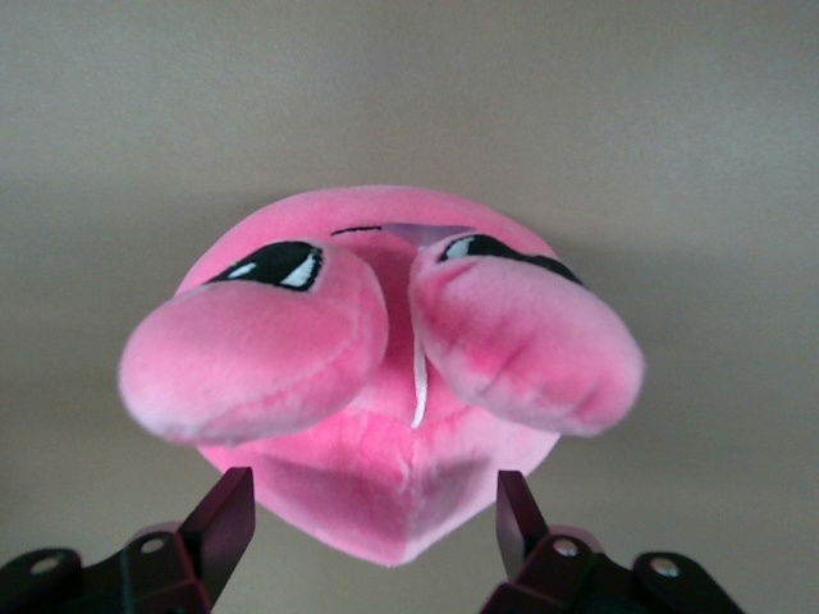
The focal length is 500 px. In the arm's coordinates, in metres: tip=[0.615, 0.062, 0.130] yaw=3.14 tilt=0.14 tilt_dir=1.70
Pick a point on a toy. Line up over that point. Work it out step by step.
Toy: pixel (379, 346)
Where the gripper would land: (380, 489)
Offset right in the picture ≈ 0.004 m
Offset up in the picture ≈ 0.065 m
Picture right, in the arm's axes = (cos(yaw), sin(yaw)) = (cos(3.14), sin(3.14)) = (-1.000, 0.002)
Picture up, in the arm's axes = (-sin(yaw), cos(yaw)) = (-0.002, -1.000)
Move = offset right · picture right + offset up · picture up = 0.004 · (-1.000, 0.002) + 0.065 · (-0.002, -1.000) = (-0.004, -0.065) m
New position = tip + move = (0.615, 0.062) + (-0.004, -0.065) = (0.611, -0.003) m
Distance to move = √((-0.004)² + (-0.065)²) = 0.065 m
Already lined up (within 0.02 m)? 0.065 ≥ 0.02, so no
